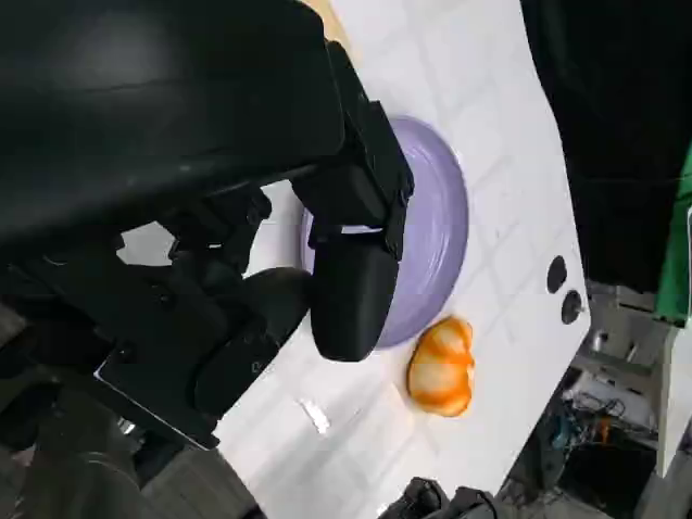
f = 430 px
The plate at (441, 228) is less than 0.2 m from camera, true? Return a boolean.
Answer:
false
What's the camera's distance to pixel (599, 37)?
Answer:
Looks like 0.705 m.
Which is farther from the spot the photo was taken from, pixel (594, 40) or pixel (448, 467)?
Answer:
Pixel (594, 40) is the farther one.
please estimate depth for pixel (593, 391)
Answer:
That's 2.419 m.
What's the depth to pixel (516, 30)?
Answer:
The depth is 0.482 m.
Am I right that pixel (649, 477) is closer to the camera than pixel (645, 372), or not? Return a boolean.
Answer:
false
